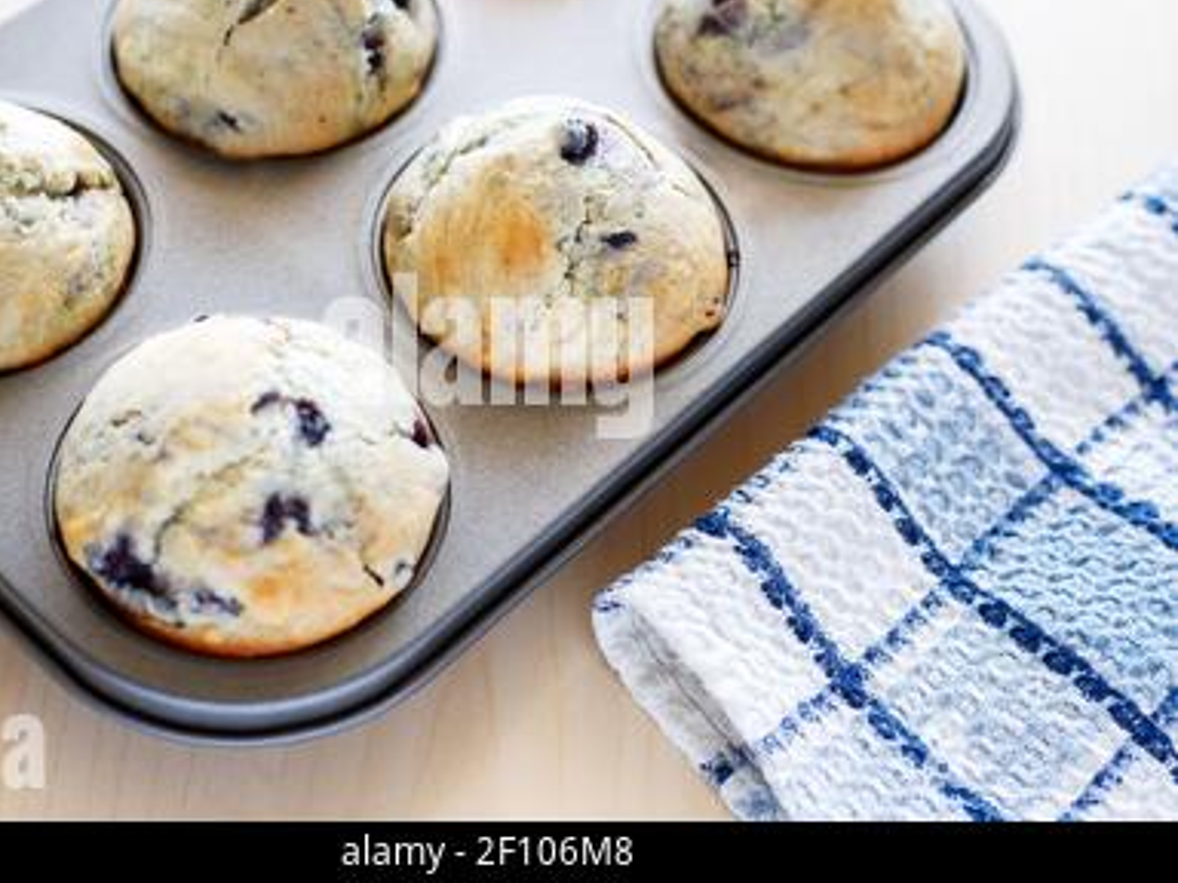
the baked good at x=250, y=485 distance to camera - 46.7 cm
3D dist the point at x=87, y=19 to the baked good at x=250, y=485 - 13.9 cm
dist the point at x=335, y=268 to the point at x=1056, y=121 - 18.7 cm
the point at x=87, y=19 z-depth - 55.8 cm
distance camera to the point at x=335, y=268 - 51.7 cm
